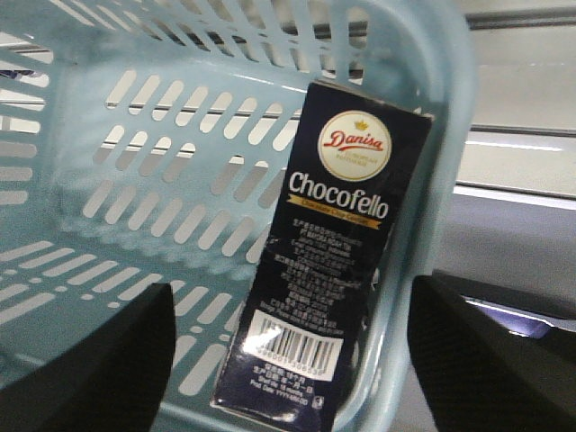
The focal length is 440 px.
The camera sees the surface at x=345, y=337 at a depth of 6 inches.
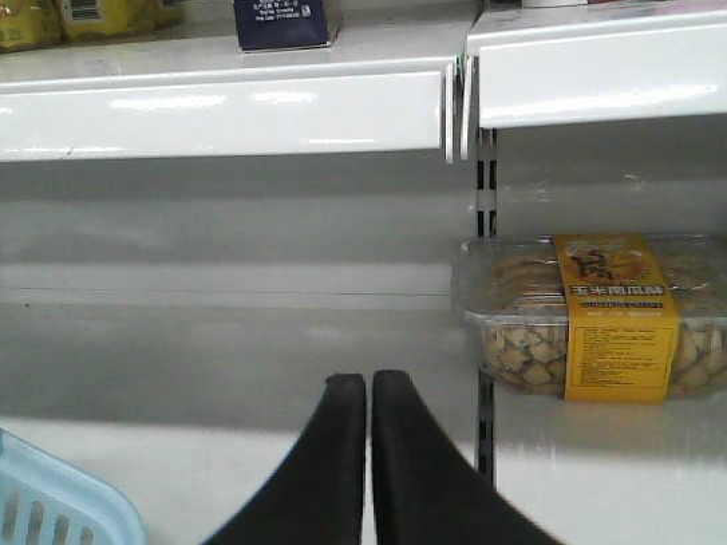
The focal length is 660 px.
The camera sees the yellow label at x=611, y=318 at a depth of 18 inches.
